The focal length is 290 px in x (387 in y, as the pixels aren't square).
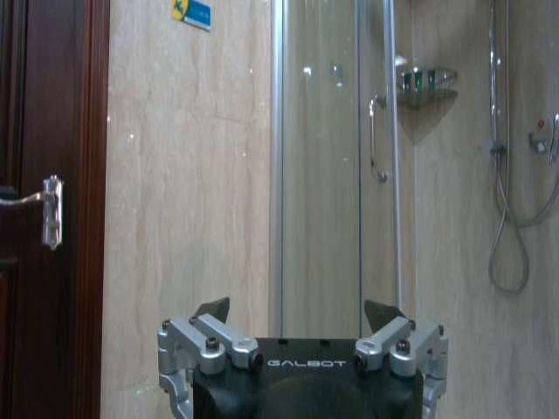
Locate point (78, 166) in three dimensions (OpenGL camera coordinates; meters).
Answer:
(-0.523, 0.088, -0.730)

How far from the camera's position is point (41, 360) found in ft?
2.50

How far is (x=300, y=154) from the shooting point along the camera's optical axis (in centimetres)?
101.5

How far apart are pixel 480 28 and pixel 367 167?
100.2 cm

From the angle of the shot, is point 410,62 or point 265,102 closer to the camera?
point 265,102

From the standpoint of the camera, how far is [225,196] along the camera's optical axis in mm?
931

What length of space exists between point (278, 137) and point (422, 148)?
0.86 meters

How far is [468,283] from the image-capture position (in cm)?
125.0

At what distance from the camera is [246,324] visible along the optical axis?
954mm

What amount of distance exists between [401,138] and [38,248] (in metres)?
1.46

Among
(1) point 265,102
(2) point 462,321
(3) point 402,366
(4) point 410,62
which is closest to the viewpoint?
(3) point 402,366

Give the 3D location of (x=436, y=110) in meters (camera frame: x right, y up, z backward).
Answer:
(0.760, 0.376, -1.402)

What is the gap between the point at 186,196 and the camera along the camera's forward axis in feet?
2.85

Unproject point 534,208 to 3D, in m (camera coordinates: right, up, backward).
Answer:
(0.954, 0.010, -1.070)

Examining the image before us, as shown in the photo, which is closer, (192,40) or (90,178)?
(90,178)

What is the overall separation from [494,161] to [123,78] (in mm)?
1378

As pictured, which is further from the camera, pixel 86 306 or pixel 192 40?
pixel 192 40

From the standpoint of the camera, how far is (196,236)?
88.0cm

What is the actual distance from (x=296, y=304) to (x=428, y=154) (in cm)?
93.2

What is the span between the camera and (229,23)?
96.0 centimetres

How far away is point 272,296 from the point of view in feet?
3.24

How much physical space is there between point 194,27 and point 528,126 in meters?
1.25

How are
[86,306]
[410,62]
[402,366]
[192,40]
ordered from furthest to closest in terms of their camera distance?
[410,62] → [192,40] → [86,306] → [402,366]
